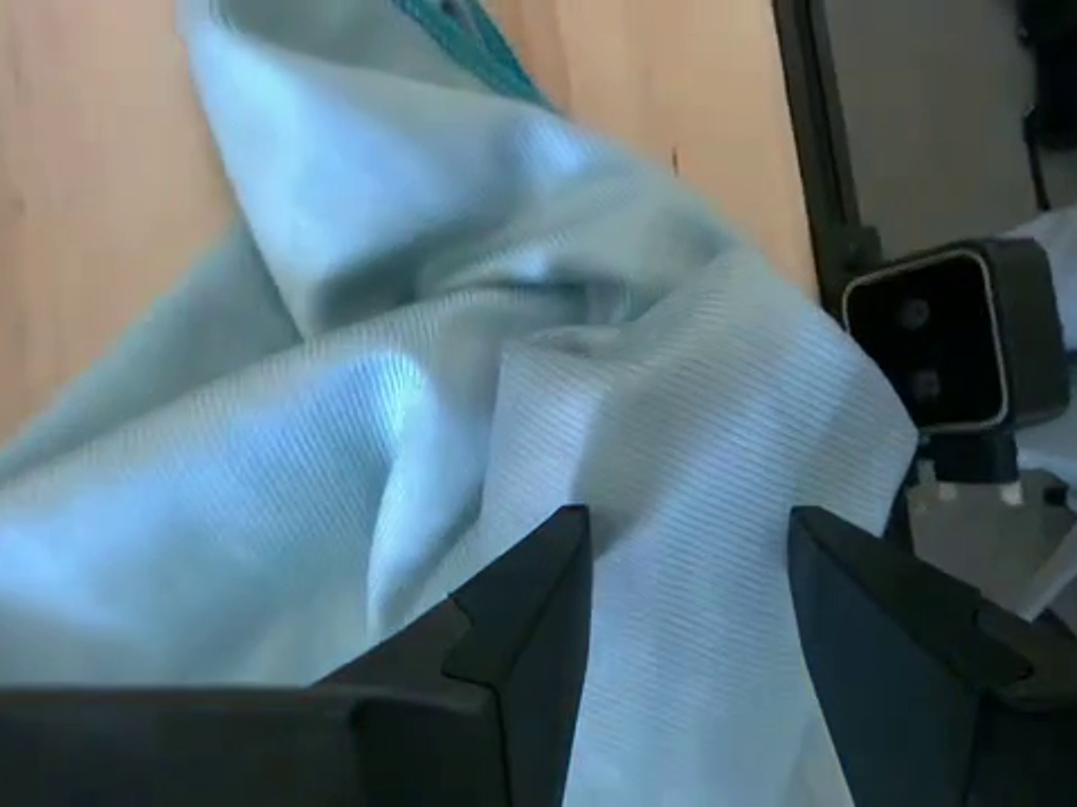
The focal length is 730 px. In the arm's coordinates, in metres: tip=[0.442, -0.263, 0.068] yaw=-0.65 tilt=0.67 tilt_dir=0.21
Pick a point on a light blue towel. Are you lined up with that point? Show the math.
Light blue towel: at (675, 457)
Going straight down, the gripper lands at: (663, 535)
Gap right in the image ≈ 0.001 m
Gap up in the image ≈ 0.012 m
Image right, in the arm's axes = (cos(yaw), sin(yaw)) = (cos(-0.65), sin(-0.65)) = (0.796, -0.605)
Image up, in the arm's axes = (-sin(yaw), cos(yaw)) = (0.605, 0.796)
Move = gap right × image right + gap up × image up = 0.001 × (0.796, -0.605) + 0.012 × (0.605, 0.796) = (0.008, 0.009) m
Goal = tip + move = (0.442, -0.263) + (0.008, 0.009) = (0.450, -0.254) m
Length of the move = √(0.008² + 0.009²) = 0.012 m
Lined up (within 0.02 m)? 0.012 < 0.02, so yes
